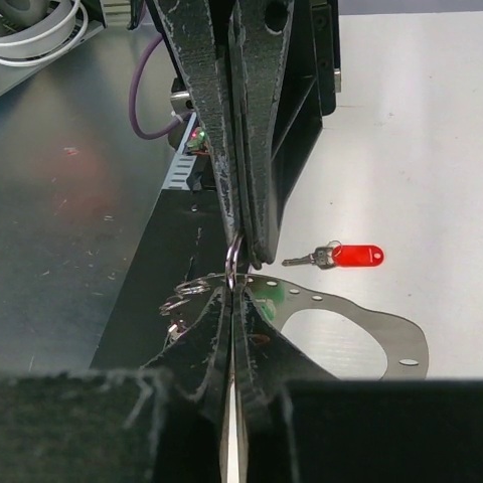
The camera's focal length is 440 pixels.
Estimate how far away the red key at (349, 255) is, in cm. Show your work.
Physical size ~ 4.9 cm
Endpoints: (331, 255), (383, 255)
Size in pixels = 383 - 331 = 52 px
Distance from the camera = focal length * physical size / size in pixels = 440 * 4.9 / 52 = 41.5 cm
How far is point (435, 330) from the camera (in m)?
0.365
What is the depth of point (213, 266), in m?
0.435
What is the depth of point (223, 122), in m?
0.147
